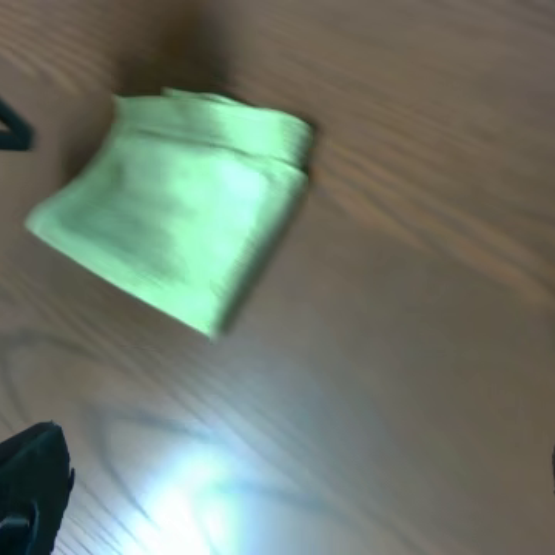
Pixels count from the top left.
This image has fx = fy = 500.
Q1. Tell me how much farther the gripper must advance to line up with the cloth at pixel (165, 218). Measure in cm.
A1. 28.4cm

Q2. In order to align with the cloth at pixel (165, 218), should the arm translate left or right?
A2. Left

